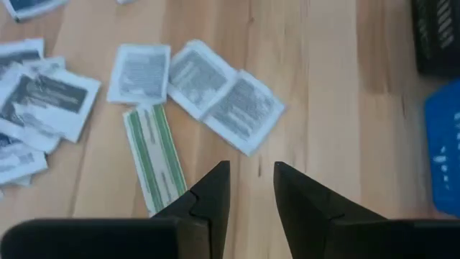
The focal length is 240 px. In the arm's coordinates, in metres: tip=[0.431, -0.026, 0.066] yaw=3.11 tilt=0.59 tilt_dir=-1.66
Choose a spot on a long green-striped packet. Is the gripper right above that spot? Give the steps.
Long green-striped packet: at (159, 169)
Spot straight below the gripper: (239, 176)
Error right in the image ≈ -0.062 m
Error up in the image ≈ 0.005 m
Image right, in the arm's axes = (cos(yaw), sin(yaw)) = (cos(3.11), sin(3.11)) = (-1.000, 0.032)
Image up, in the arm's axes = (-sin(yaw), cos(yaw)) = (-0.032, -1.000)
Move = error right × image right + error up × image up = -0.062 × (-1.000, 0.032) + 0.005 × (-0.032, -1.000) = (0.062, -0.007) m
Goal = tip + move = (0.431, -0.026) + (0.062, -0.007) = (0.493, -0.033) m
Length of the move = √(0.062² + (-0.007)²) = 0.062 m
Lined up (within 0.02 m)? 0.062 ≥ 0.02, so no
